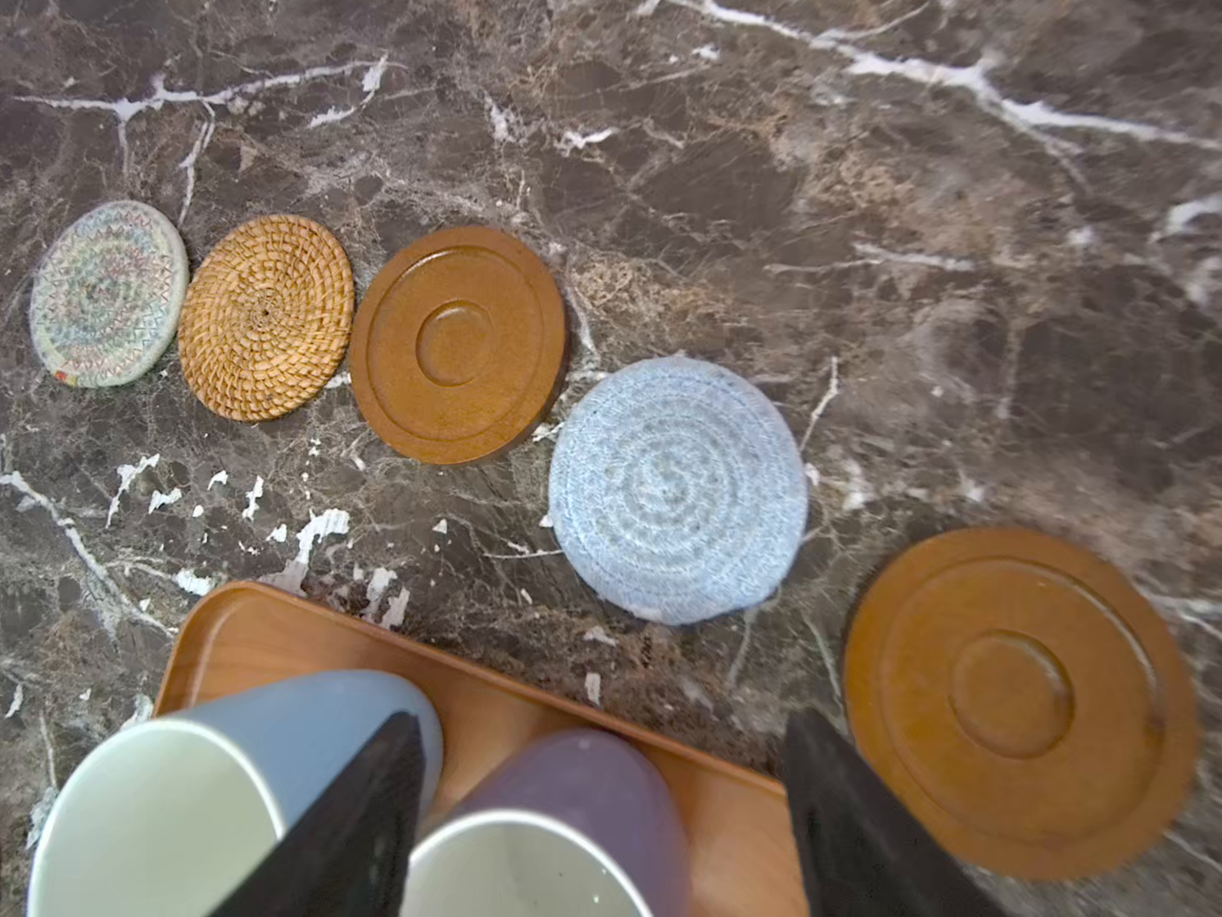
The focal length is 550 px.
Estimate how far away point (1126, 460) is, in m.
0.206
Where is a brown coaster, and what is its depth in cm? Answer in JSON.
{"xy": [1022, 706], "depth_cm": 19.6}
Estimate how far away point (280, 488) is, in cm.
27.9
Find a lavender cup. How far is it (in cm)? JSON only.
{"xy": [574, 809], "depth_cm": 15.4}
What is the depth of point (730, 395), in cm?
23.3
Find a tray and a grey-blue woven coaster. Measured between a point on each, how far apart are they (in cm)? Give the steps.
Tray: at (252, 638), depth ≈ 26.5 cm
Grey-blue woven coaster: at (678, 481), depth ≈ 23.2 cm
Difference in the image plane ≈ 21.3 cm
Depth difference = 26.5 - 23.2 = 3.3 cm
Straight-line distance = sqrt(difference in the image plane^2 + depth difference^2) = sqrt(21.3^2 + 3.3^2) = 21.6 cm
